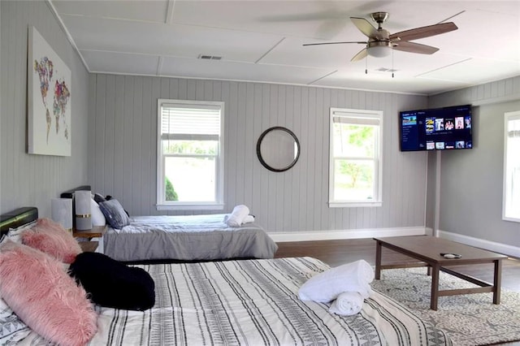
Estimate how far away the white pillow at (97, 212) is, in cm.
402.0
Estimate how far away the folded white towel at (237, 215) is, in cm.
477.3
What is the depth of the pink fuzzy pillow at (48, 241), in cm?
215.8
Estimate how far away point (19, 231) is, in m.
2.045
